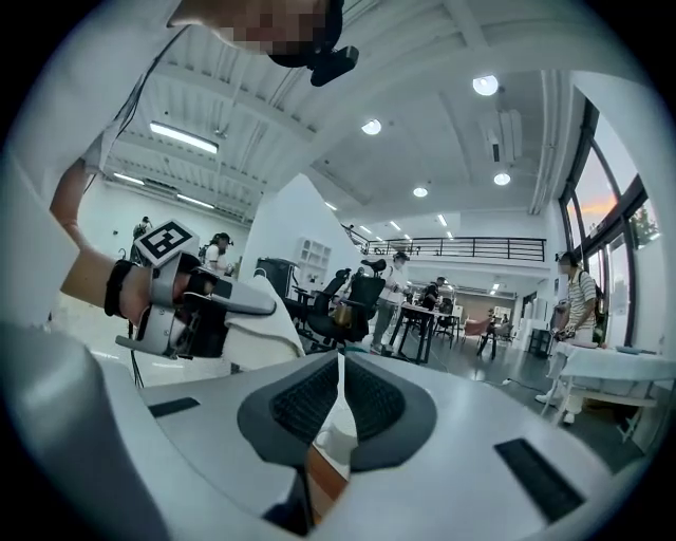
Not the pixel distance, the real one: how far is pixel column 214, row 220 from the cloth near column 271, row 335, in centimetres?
657.0
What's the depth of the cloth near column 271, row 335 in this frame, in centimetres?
18.1
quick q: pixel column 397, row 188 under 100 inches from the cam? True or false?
False.
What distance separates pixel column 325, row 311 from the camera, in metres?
2.011
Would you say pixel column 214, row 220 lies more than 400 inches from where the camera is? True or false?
False.
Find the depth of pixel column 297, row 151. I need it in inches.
80.5
